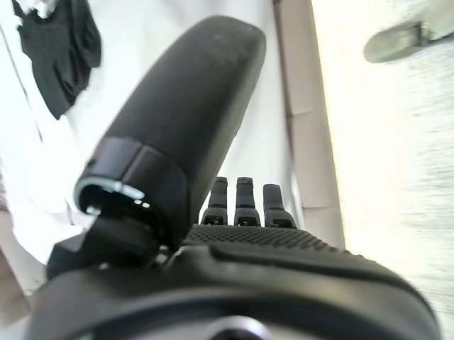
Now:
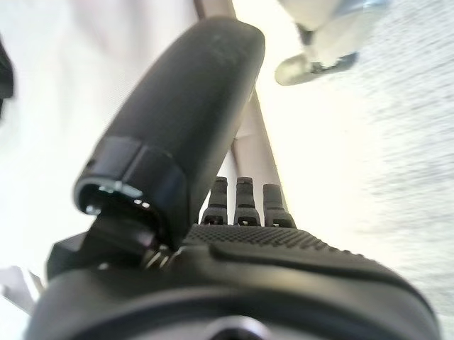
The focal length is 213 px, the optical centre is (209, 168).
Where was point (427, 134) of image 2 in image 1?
out of view
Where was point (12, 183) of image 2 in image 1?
[91, 145]
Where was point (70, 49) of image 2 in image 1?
[148, 29]
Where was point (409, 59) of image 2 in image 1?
out of view
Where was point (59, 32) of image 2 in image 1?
[140, 13]
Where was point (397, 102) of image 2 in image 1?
out of view
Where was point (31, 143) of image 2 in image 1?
[109, 112]
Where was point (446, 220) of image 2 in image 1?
out of view
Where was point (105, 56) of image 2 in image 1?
[177, 35]
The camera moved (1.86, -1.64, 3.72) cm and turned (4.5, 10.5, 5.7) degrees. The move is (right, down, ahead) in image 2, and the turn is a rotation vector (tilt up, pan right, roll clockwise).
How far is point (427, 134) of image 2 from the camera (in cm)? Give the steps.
In image 1: out of view, so can't triangulate
Estimated depth ≈ 54.0 cm
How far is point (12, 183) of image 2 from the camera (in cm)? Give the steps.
In image 1: (91, 145)
Lens distortion: small
Without the rotation = (91, 145) rotated by (-4.5, -10.5, -5.7) degrees = (33, 175)
Disparity in x = 33 - 12 = 21 px
Pixels from centre = 33 - 209 = -176 px
Depth = (focal length × move right - pixels from centre × move ahead) / disparity = (213 × 1.86 - (-176) × 3.72) / 21 = (396.18 - (-654.72)) / 21 = 1050.9 / 21 = 50.0 cm
